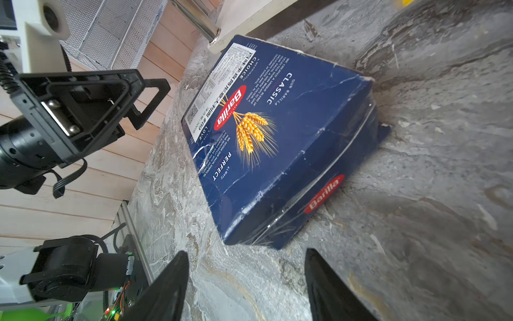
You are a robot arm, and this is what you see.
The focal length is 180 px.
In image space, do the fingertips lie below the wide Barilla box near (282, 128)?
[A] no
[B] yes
[B] yes
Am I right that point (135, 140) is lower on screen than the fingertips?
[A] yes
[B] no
[B] no
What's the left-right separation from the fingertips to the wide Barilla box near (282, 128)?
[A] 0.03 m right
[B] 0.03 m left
[A] 0.03 m right
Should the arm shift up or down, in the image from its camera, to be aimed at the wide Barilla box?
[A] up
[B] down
[A] up
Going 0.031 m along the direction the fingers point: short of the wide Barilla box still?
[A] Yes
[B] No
[A] Yes
